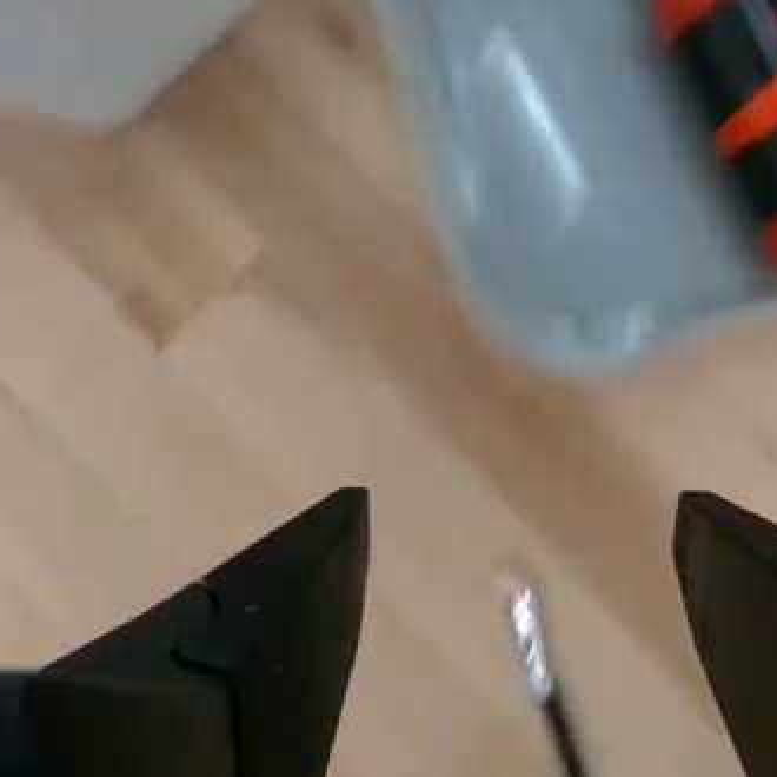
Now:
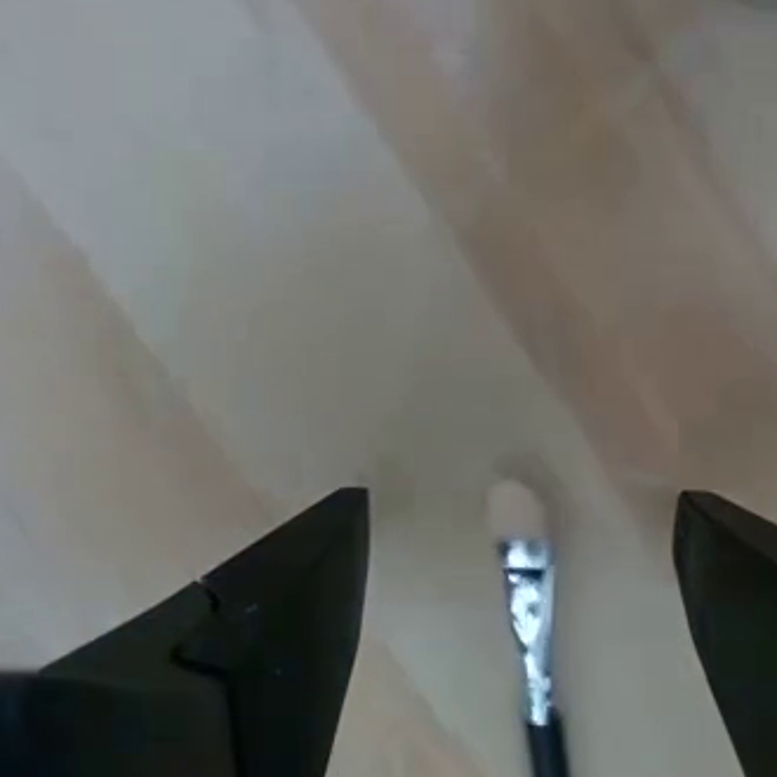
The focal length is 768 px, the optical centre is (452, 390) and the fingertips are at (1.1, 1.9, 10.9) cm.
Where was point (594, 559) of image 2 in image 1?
[561, 607]
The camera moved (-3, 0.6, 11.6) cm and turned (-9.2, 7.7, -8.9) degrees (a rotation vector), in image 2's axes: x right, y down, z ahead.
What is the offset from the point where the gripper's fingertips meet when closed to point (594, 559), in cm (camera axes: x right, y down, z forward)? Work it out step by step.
Match in image 1: (561, 607)
Lens distortion: small
Without the rotation = (561, 607) rotated by (9.2, -7.7, 8.9) degrees = (431, 483)
Shift in x = 431 - 594 = -163 px
Pixels from centre = 431 - 452 = -21 px
Depth = (focal length · move right - pixels from centre · move ahead) / shift = (768 · (-3) - (-21) · 11.6) / (-163) = (-2304 - (-243.6)) / (-163) = -2060.4 / (-163) = 12.6 cm
Right of the camera = (x - centre x) · depth / focal length = (594 - 452) · 12.6 / 768 = 2.3 cm
Down from the camera = (y - centre y) · depth / focal length = (559 - 390) · 12.6 / 768 = 2.8 cm
Offset = (right, down, depth) - fingertips = (2.3, 2.8, 12.6) - (1.1, 1.9, 10.9) = (1.2, 0.9, 1.7) cm
Would the fingertips close on that exact spot? maybe
